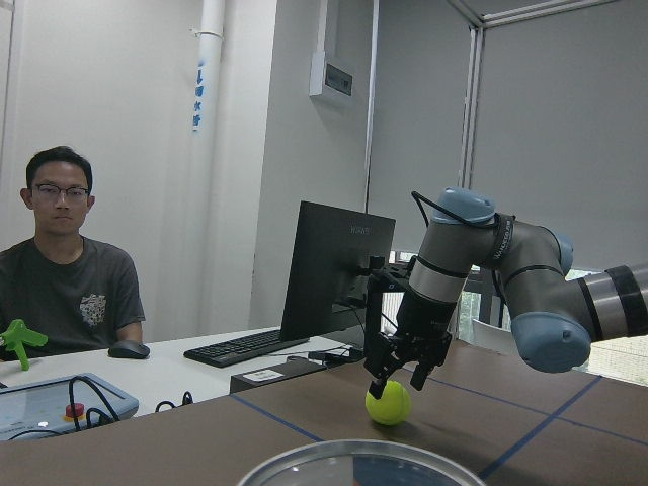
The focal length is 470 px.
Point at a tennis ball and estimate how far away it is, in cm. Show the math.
Location: (388, 410)
Edges: (369, 415), (408, 394)
Size in pixels = sqrt((408 - 369)^2 + (415 - 394)^2) = 44 px
Physical size: about 6.7 cm
Depth = focal length * physical size / size in pixels = 470 * 6.7 / 44 = 71.6 cm
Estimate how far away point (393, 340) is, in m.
0.67
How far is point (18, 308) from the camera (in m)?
1.35
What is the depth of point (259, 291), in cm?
244.4
